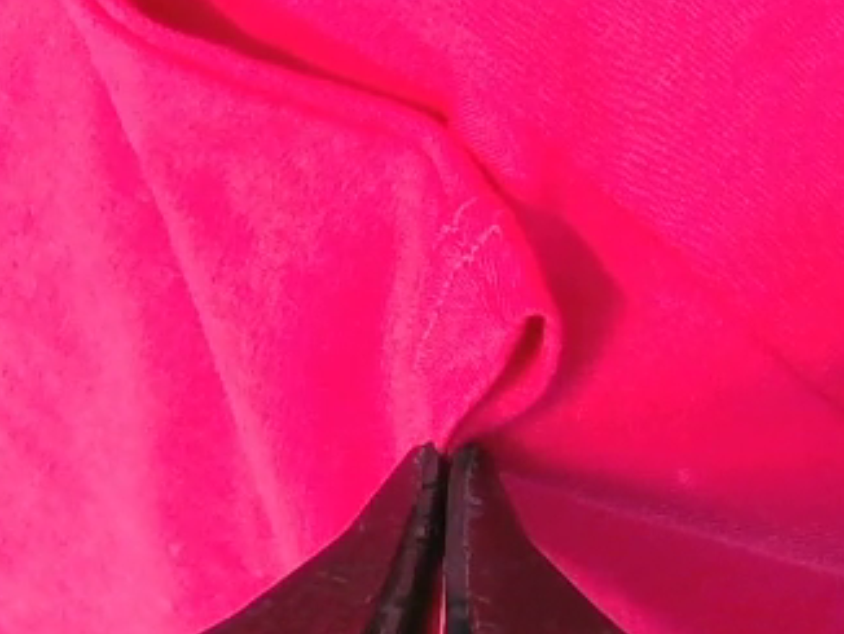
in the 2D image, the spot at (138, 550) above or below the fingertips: Below.
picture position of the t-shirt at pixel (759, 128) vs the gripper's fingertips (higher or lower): Higher.
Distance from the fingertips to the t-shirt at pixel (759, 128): 0.064 m.
